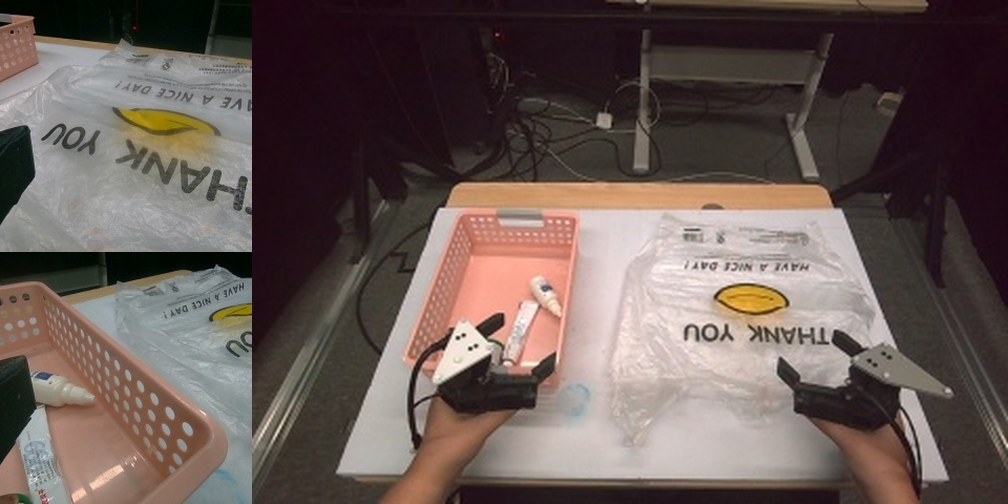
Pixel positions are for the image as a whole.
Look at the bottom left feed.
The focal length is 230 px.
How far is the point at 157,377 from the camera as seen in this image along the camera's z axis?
5.74 inches

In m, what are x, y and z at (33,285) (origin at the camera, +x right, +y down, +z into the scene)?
(-0.112, -0.113, 0.279)

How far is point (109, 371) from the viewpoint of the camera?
193 millimetres

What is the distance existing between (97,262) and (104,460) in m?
1.859

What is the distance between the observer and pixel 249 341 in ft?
1.037

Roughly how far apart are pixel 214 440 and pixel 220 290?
42.9 cm

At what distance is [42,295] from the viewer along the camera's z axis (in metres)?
0.279

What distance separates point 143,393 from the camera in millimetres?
160

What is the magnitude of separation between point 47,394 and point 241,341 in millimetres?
265

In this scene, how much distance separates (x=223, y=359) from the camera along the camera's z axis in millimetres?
299

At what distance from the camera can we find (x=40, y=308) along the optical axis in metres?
0.295

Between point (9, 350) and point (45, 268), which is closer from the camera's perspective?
point (9, 350)

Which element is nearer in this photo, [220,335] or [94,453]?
[94,453]

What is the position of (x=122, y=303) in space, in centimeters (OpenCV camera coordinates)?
(-0.6, -13.6, 42.1)

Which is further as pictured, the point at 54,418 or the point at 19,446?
the point at 54,418

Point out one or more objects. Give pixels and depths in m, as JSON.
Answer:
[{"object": "pink basket", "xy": [185, 430], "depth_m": 0.135}]

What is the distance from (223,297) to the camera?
1.469 feet

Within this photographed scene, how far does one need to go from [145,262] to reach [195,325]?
144.9 cm
